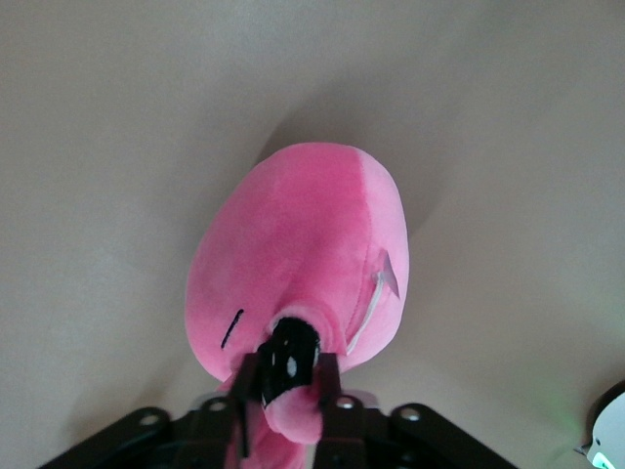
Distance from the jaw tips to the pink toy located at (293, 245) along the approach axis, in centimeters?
2.0 cm
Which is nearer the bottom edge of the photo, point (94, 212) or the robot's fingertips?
The robot's fingertips
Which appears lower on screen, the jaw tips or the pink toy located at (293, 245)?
The jaw tips
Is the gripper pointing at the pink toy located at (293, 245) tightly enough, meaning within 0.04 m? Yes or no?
No
